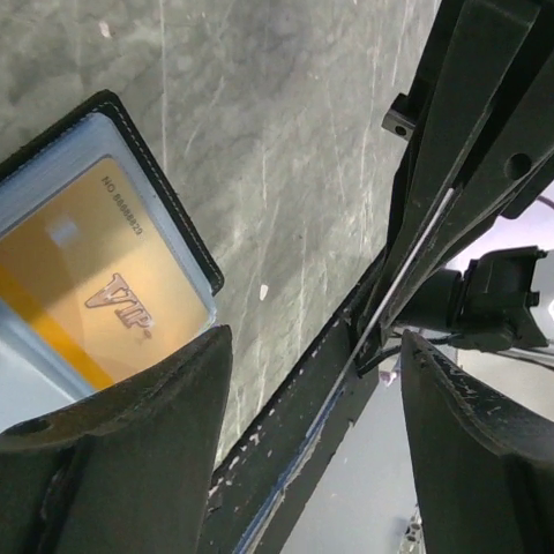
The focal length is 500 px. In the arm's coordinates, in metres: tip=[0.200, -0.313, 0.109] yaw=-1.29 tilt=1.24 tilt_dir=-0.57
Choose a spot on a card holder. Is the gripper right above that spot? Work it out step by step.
Card holder: at (50, 289)
Spot straight below the gripper: (123, 307)
Error right in the picture ~ -0.026 m
Error up in the picture ~ 0.013 m
Picture right, in the arm's axes = (cos(yaw), sin(yaw)) = (cos(-1.29), sin(-1.29)) = (0.277, -0.961)
Picture up, in the arm's axes = (-sin(yaw), cos(yaw)) = (0.961, 0.277)
Move = error right * picture right + error up * picture up = -0.026 * (0.277, -0.961) + 0.013 * (0.961, 0.277) = (0.005, 0.029) m
Target = tip + move = (0.200, -0.313) + (0.005, 0.029) = (0.205, -0.284) m
Distance to move = sqrt(0.005**2 + 0.029**2) = 0.029 m
Lined up (within 0.02 m)? 0.029 >= 0.02, so no
